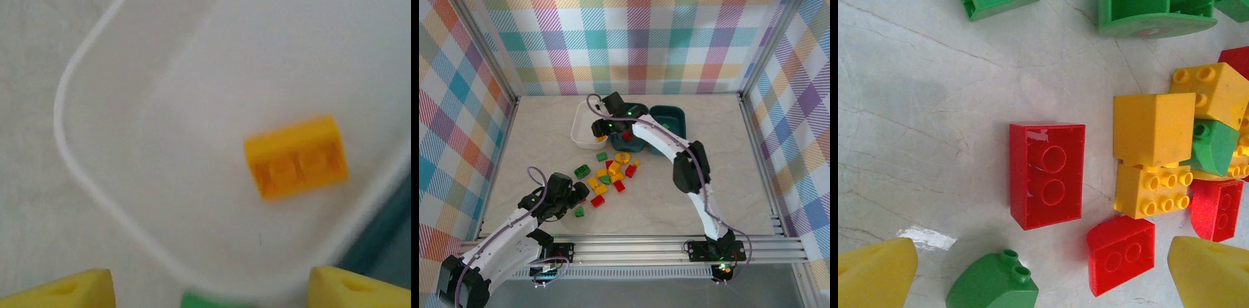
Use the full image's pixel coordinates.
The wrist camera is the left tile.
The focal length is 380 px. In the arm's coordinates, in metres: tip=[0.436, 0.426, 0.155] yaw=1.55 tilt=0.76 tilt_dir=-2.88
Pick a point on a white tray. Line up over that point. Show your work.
White tray: pixel (334, 16)
Going straight down, the gripper lands at: (271, 263)
Error right in the picture ≈ 0.047 m
Error up in the picture ≈ 0.143 m
Picture right, in the arm's axes = (cos(yaw), sin(yaw)) = (cos(1.55), sin(1.55)) = (0.021, 1.000)
Picture up, in the arm's axes = (-sin(yaw), cos(yaw)) = (-1.000, 0.021)
Move = error right * picture right + error up * picture up = 0.047 * (0.021, 1.000) + 0.143 * (-1.000, 0.021) = (-0.142, 0.050) m
Target = tip + move = (0.436, 0.426) + (-0.142, 0.050) = (0.294, 0.476) m
Length of the move = sqrt((-0.142)^2 + 0.050^2) = 0.151 m
Lined up already (within 0.02 m)? 0.151 >= 0.02, so no
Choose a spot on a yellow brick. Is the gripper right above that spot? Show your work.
Yellow brick: pixel (296, 158)
Going straight down, the gripper lands at: (271, 263)
Error right in the picture ≈ 0.019 m
Error up in the picture ≈ 0.053 m
Picture right, in the arm's axes = (cos(yaw), sin(yaw)) = (cos(1.55), sin(1.55)) = (0.021, 1.000)
Picture up, in the arm's axes = (-sin(yaw), cos(yaw)) = (-1.000, 0.021)
Move = error right * picture right + error up * picture up = 0.019 * (0.021, 1.000) + 0.053 * (-1.000, 0.021) = (-0.053, 0.020) m
Target = tip + move = (0.436, 0.426) + (-0.053, 0.020) = (0.383, 0.446) m
Length of the move = sqrt((-0.053)^2 + 0.020^2) = 0.057 m
Lined up (within 0.02 m)? 0.057 >= 0.02, so no
